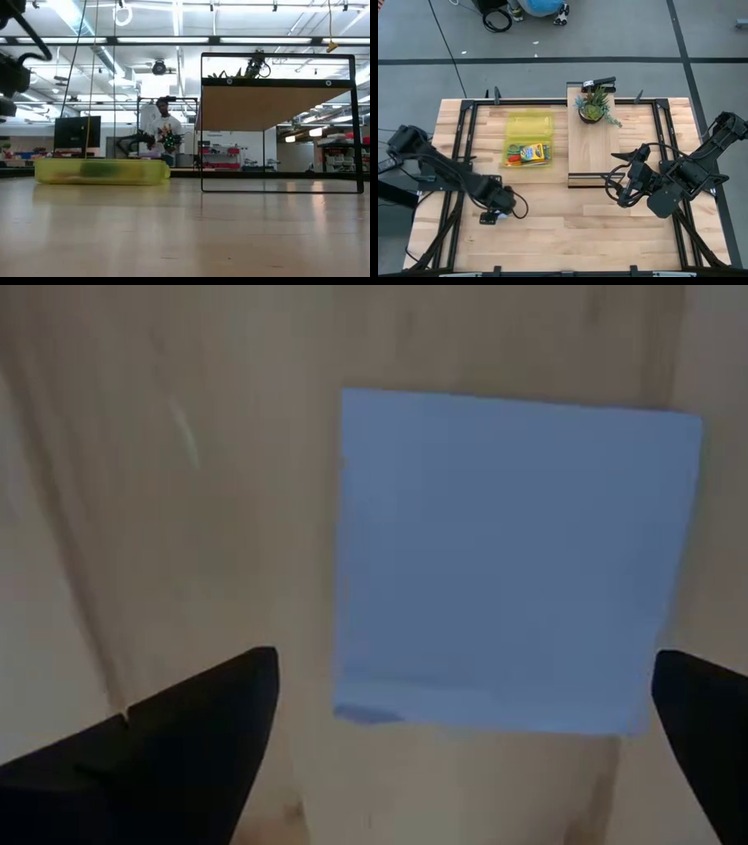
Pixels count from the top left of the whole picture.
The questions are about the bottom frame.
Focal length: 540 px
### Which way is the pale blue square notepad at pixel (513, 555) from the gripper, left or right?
right

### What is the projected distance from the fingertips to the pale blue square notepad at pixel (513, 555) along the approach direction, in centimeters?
approx. 2.6 centimeters

